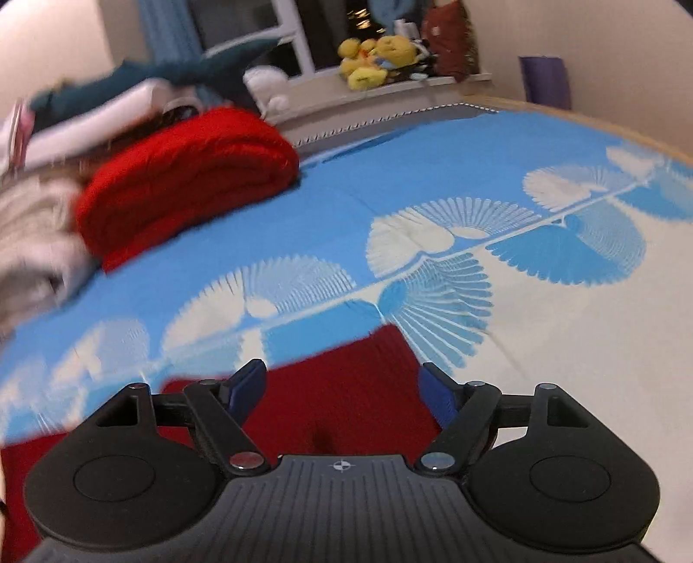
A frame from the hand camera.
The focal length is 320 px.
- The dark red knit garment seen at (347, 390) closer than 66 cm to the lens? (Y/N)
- Y.
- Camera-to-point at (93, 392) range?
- 37.3 cm.
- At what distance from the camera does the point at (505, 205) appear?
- 46.0 cm.
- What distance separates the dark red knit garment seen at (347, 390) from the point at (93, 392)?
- 40.4 cm.
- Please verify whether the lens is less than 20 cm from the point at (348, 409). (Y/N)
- N.
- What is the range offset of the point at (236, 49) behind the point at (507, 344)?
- 41.2 cm.
